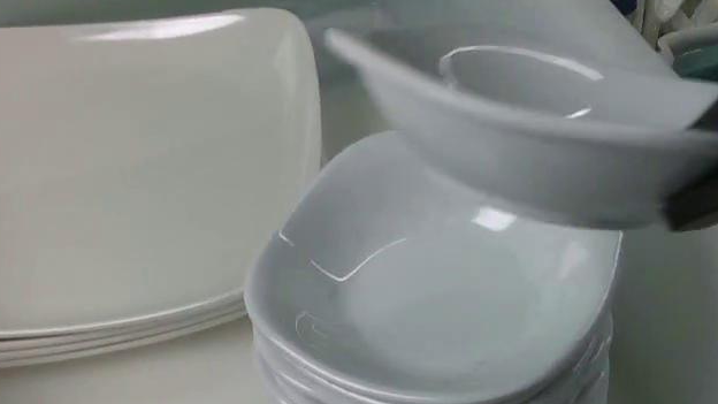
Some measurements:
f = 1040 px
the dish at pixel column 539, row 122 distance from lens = 22.9 cm
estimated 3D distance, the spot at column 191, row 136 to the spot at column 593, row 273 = 31.4 cm
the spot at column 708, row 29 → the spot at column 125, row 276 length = 33.1 cm
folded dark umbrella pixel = No folded dark umbrella in view
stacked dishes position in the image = column 434, row 322
